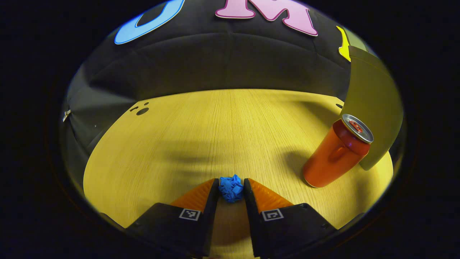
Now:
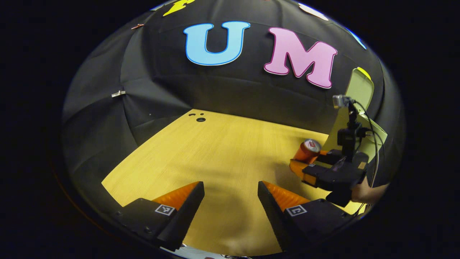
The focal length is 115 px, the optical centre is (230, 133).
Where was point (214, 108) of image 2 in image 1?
[161, 90]
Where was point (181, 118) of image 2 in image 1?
[121, 117]
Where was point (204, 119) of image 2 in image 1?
[146, 109]
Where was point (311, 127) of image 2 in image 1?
[304, 88]
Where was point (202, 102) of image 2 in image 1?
[143, 88]
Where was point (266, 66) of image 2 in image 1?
[219, 12]
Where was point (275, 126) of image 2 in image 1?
[254, 94]
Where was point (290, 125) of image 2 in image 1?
[275, 89]
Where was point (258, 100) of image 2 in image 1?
[217, 59]
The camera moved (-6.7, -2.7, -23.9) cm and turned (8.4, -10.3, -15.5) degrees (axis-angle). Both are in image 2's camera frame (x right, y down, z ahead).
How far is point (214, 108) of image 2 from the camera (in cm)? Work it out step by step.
In image 1: (161, 90)
Lens distortion: too large to triangulate
Depth ~ 69.3 cm
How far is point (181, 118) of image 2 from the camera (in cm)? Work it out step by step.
In image 1: (121, 117)
Lens distortion: too large to triangulate
Depth ~ 67.3 cm
